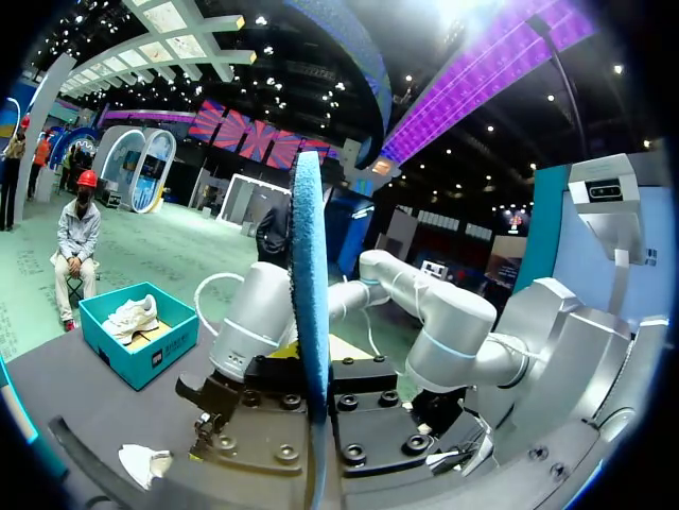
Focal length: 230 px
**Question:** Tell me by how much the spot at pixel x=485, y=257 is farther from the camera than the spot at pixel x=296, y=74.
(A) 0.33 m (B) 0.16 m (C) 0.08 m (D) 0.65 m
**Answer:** (D)

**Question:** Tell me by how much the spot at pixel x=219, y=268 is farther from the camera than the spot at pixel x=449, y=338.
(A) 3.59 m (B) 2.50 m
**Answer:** (A)

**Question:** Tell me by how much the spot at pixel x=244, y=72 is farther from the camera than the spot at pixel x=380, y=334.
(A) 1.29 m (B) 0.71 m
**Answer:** (B)

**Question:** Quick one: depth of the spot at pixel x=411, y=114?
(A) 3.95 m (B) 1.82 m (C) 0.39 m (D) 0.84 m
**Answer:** (A)

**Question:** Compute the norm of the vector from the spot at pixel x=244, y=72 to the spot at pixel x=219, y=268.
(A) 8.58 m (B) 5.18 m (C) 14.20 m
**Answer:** (B)

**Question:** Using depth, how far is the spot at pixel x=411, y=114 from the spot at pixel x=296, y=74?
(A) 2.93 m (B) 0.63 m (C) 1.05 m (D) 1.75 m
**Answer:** (A)

